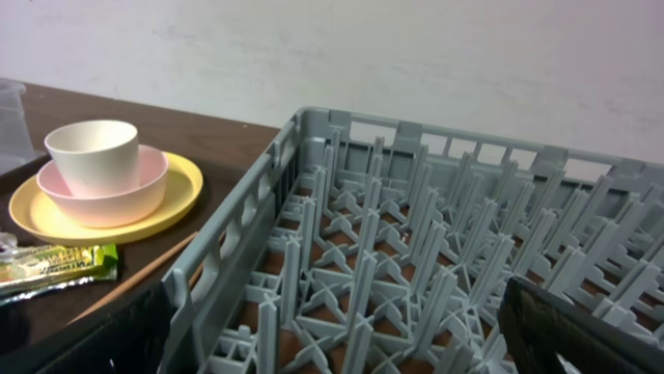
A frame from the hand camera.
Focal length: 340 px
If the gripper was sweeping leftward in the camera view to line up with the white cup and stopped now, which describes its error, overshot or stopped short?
Stopped short.
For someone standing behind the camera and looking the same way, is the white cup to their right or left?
Left.
